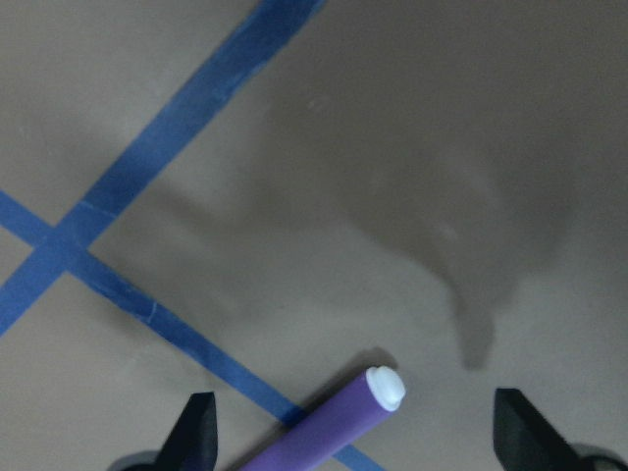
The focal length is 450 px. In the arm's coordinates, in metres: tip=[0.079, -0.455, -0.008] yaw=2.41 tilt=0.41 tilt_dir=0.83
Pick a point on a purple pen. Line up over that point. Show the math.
Purple pen: pixel (329, 424)
Where the gripper would land: (351, 400)
Error right in the image ≈ -0.008 m
Error up in the image ≈ -0.002 m
Image right, in the arm's axes = (cos(yaw), sin(yaw)) = (cos(2.41), sin(2.41)) = (-0.744, 0.668)
Image up, in the arm's axes = (-sin(yaw), cos(yaw)) = (-0.668, -0.744)
Move = error right × image right + error up × image up = -0.008 × (-0.744, 0.668) + (-0.002) × (-0.668, -0.744) = (0.007, -0.004) m
Goal = tip + move = (0.079, -0.455) + (0.007, -0.004) = (0.086, -0.459) m
Distance to move = √(0.007² + (-0.004)²) = 0.008 m
Already lined up (within 0.02 m)? 0.008 < 0.02, so yes
